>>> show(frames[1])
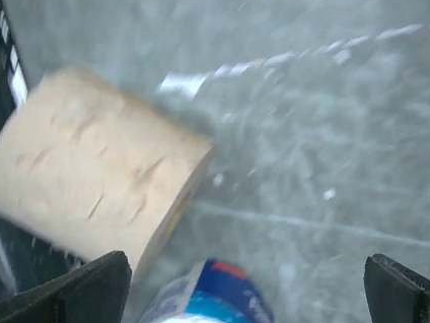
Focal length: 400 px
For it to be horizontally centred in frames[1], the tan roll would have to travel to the right.
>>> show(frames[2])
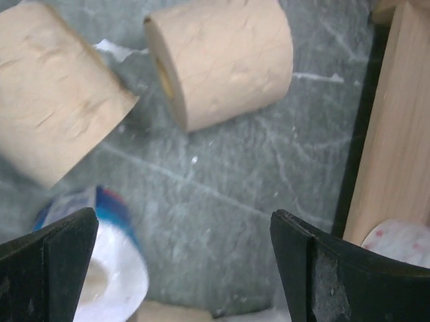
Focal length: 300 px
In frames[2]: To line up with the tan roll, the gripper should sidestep left.
